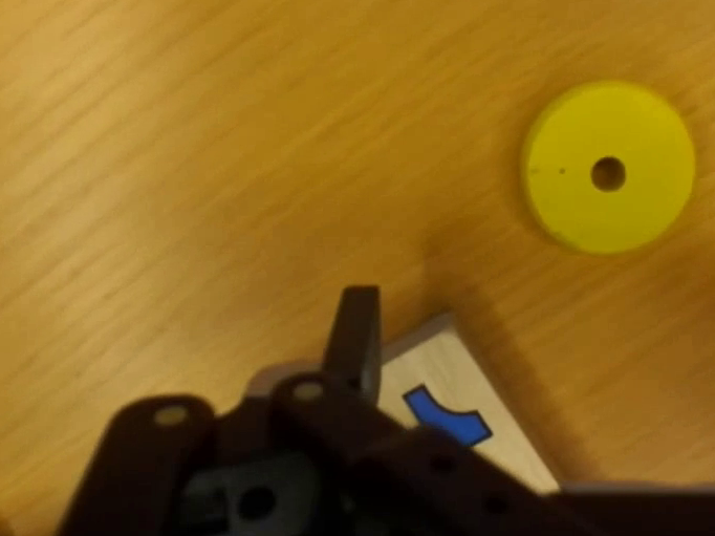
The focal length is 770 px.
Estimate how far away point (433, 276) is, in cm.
18.3
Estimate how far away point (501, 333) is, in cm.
18.6
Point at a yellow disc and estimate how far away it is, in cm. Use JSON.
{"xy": [610, 157], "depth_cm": 16.5}
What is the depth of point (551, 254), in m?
0.180
